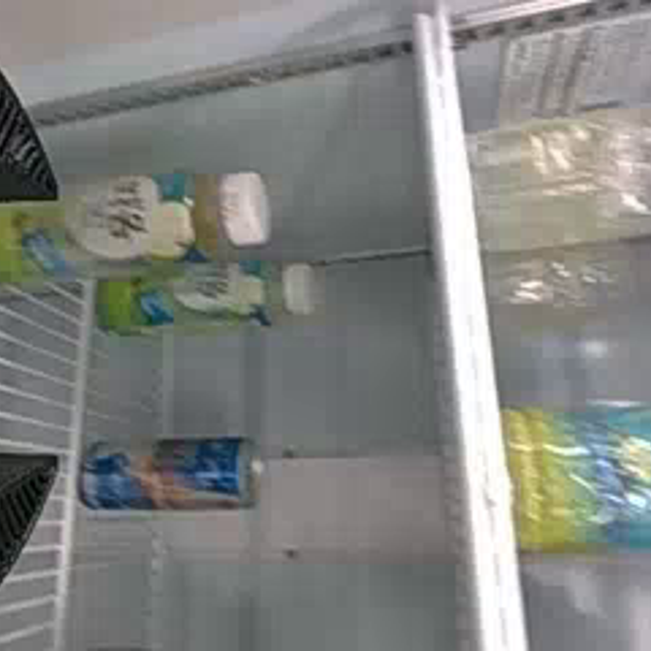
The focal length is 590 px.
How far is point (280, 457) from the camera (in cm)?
57.9
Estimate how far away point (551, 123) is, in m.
0.271
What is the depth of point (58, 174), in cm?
43.4
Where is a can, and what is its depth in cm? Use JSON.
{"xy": [172, 473], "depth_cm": 41.9}
